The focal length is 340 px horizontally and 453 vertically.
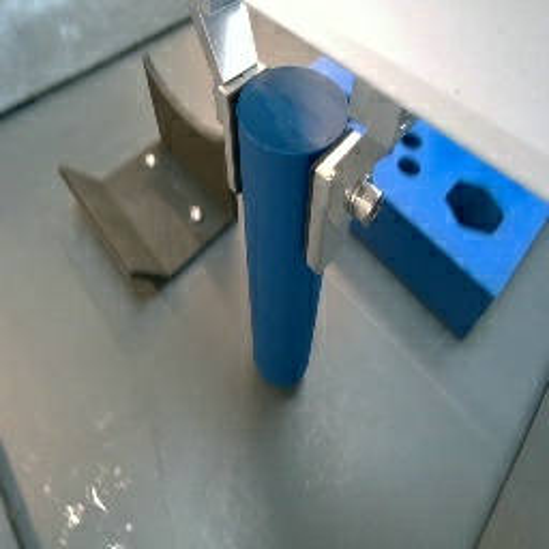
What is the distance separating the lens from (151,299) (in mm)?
277

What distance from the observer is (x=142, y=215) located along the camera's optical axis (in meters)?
0.308

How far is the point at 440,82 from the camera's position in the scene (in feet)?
0.222

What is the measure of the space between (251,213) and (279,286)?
0.109 feet

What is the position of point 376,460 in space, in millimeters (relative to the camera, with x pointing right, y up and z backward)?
(73, -94, -223)

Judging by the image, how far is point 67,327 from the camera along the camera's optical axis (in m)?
0.266

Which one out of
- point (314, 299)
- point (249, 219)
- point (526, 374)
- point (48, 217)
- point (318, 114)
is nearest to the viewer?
point (318, 114)

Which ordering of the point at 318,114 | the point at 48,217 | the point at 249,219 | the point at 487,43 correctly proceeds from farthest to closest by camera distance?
the point at 48,217, the point at 249,219, the point at 318,114, the point at 487,43

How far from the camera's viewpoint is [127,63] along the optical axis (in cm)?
43.0

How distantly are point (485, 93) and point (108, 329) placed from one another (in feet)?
0.883

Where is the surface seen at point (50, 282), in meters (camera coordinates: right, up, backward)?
(-0.187, -0.005, -0.284)

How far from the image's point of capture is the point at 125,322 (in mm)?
267

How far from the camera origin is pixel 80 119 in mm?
380

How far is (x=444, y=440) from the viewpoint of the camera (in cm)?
22.8

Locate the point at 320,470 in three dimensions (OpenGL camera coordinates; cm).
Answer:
(3.5, -9.8, -22.1)

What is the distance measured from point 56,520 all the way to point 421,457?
0.237 meters

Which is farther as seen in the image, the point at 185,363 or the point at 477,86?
the point at 185,363

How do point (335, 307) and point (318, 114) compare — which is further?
point (335, 307)

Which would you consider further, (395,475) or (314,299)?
(395,475)

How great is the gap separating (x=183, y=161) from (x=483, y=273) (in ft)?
0.885

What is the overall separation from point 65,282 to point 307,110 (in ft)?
0.839

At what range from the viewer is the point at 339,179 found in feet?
0.346

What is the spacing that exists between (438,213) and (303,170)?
0.181m
